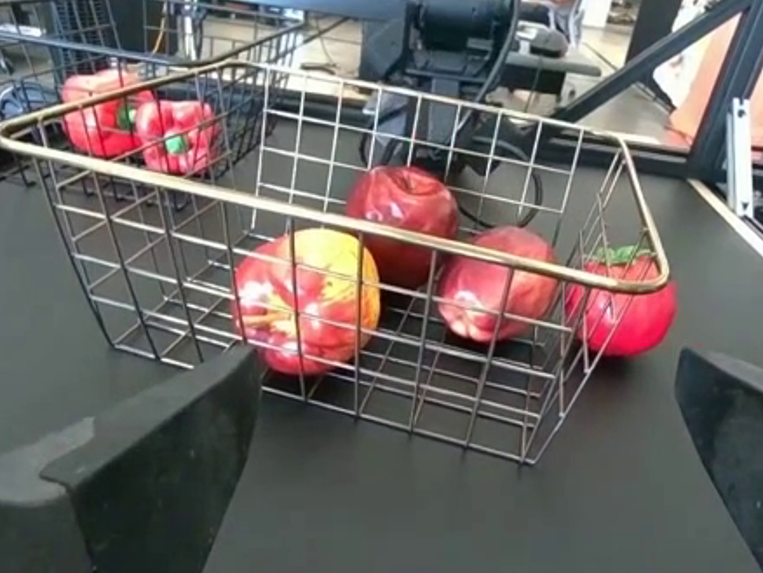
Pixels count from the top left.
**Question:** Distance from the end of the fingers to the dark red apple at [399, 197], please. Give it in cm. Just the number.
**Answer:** 23.6

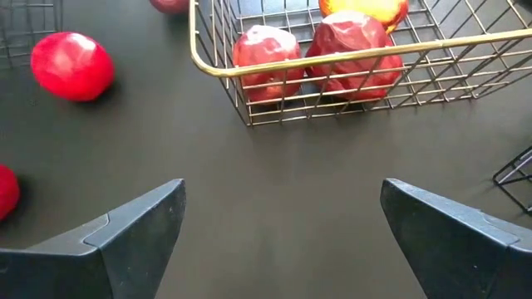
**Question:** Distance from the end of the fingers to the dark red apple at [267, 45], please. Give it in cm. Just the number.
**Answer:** 16.7

